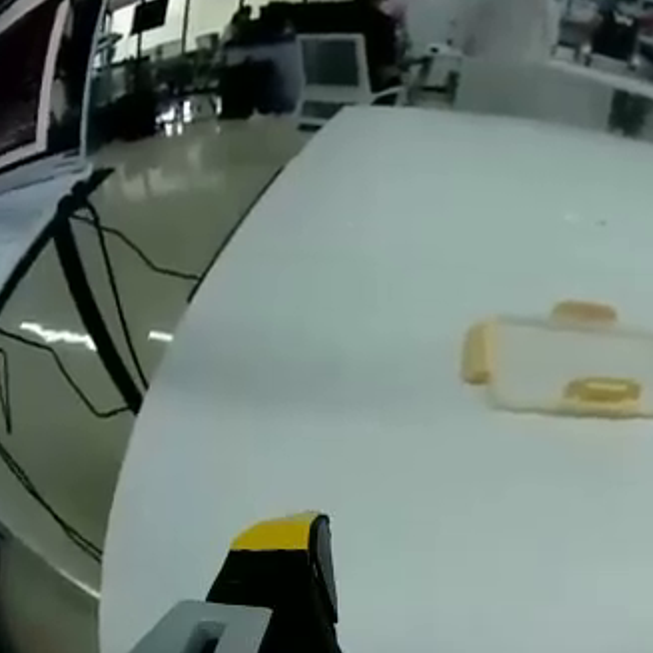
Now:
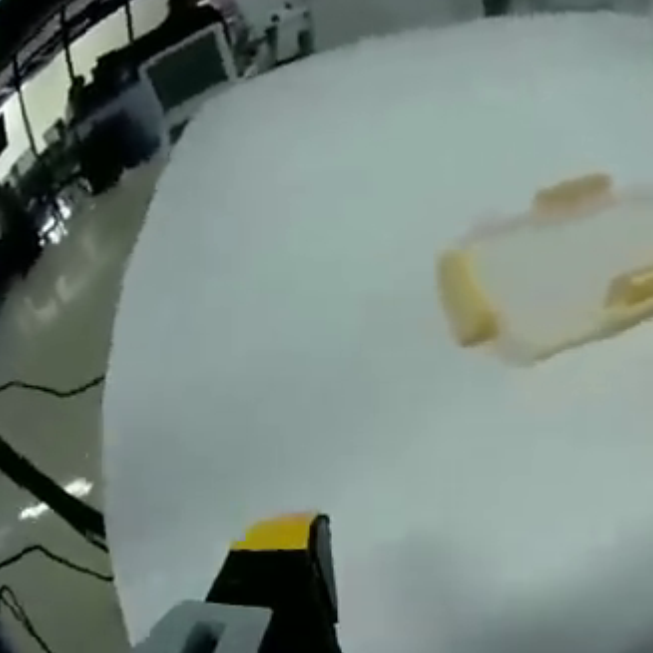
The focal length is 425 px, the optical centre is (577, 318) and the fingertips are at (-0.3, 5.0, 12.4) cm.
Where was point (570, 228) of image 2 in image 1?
[571, 336]
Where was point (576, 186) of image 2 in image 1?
[589, 308]
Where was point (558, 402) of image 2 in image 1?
[505, 440]
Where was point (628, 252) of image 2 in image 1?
[604, 367]
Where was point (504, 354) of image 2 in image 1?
[488, 398]
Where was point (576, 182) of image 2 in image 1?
[590, 305]
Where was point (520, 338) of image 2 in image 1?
[501, 393]
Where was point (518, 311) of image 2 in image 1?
[506, 376]
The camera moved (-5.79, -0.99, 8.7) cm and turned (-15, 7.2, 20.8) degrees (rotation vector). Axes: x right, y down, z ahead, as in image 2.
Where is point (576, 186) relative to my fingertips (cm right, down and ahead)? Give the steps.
Match in image 1: (589, 308)
Lens distortion: small
Without the rotation = (589, 308) rotated by (15, -7.2, -20.8) degrees = (510, 201)
Shift in x = 510 - 576 = -66 px
Pixels from centre = 510 - 577 = -67 px
Depth = (focal length * move right - pixels from centre * move ahead) / shift = (425 * (-5.79) - (-67) * 8.7) / (-66) = (-2460.75 - (-582.9)) / (-66) = -1877.85 / (-66) = 28.5 cm
Right of the camera ≈ -0.1 cm
Down from the camera ≈ -9.2 cm
Offset = (right, down, depth) - fingertips = (-0.1, -9.2, 28.5) - (-0.3, 5.0, 12.4) = (0.2, -14.2, 16.1) cm
Between the fingers? no
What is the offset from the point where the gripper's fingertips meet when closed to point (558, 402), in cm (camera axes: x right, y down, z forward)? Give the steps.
Match in image 1: (505, 440)
Lens distortion: small
Without the rotation = (505, 440) rotated by (15, -7.2, -20.8) degrees = (482, 356)
Shift in x = 482 - 558 = -76 px
Pixels from centre = 482 - 577 = -95 px
Depth = (focal length * move right - pixels from centre * move ahead) / shift = (425 * (-5.79) - (-95) * 8.7) / (-76) = (-2460.75 - (-826.5)) / (-76) = -1634.25 / (-76) = 21.5 cm
Right of the camera = (x - centre x) * depth / focal length = (558 - 577) * 21.5 / 425 = -1.0 cm
Down from the camera = (y - centre y) * depth / focal length = (402 - 318) * 21.5 / 425 = 4.2 cm
Offset = (right, down, depth) - fingertips = (-1.0, 4.2, 21.5) - (-0.3, 5.0, 12.4) = (-0.7, -0.8, 9.1) cm
Between the fingers? no
